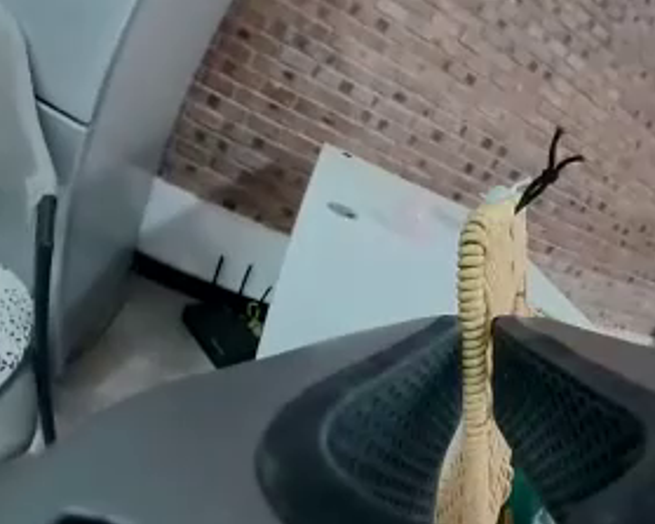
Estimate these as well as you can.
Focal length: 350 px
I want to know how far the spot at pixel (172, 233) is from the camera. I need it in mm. Somewhere near 1313 mm.
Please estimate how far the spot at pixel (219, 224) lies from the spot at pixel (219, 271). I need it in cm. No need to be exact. About 17 cm, straight-line.
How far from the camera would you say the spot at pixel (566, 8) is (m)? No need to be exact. Estimated at 0.87 m.
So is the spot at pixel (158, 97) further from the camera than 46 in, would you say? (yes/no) no
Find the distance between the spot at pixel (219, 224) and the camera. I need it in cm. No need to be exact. The spot at pixel (219, 224) sits about 130 cm away.
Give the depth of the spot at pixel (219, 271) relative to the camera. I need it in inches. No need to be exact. The camera is 54 in from the spot at pixel (219, 271).
